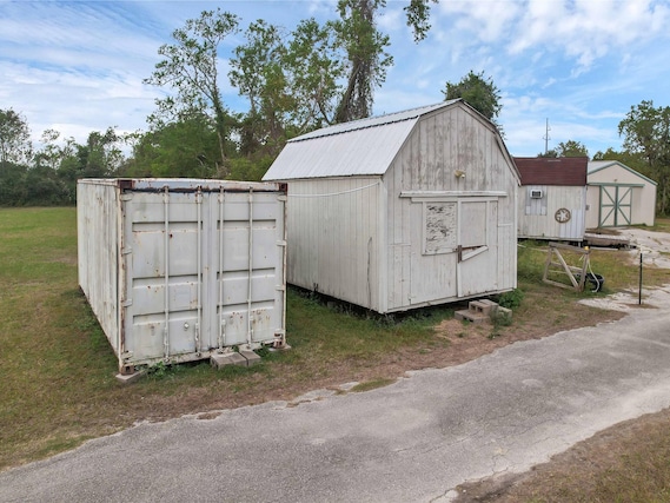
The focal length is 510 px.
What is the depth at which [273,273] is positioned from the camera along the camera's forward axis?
763 cm

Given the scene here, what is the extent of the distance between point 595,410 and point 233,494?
4104 mm

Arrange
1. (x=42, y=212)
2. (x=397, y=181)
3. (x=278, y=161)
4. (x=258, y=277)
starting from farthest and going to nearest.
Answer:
(x=42, y=212), (x=278, y=161), (x=397, y=181), (x=258, y=277)

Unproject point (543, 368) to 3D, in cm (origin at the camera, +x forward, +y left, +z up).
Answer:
(722, -296, -165)

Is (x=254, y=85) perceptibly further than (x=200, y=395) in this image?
Yes

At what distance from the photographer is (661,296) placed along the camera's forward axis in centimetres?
1201

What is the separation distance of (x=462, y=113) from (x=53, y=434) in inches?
326

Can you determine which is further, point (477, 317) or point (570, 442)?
point (477, 317)

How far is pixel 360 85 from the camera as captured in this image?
31.0 metres

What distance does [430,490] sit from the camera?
13.9 ft

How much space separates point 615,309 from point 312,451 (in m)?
8.54

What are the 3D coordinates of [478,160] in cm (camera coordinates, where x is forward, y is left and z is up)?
(1013, -285, 180)

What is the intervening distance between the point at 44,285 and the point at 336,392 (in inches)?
391

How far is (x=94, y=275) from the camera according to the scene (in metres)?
8.88

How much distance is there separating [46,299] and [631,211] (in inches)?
1191

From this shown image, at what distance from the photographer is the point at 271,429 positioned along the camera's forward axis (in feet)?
17.5

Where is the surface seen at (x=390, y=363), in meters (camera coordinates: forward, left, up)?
(7.51, -0.81, -1.64)

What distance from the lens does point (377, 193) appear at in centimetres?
897

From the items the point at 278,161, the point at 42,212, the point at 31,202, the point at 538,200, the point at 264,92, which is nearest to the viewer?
the point at 278,161

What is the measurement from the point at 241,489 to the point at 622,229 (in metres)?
30.3

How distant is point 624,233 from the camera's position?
86.3 ft

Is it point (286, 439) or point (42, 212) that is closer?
point (286, 439)

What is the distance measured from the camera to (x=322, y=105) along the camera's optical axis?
29091mm
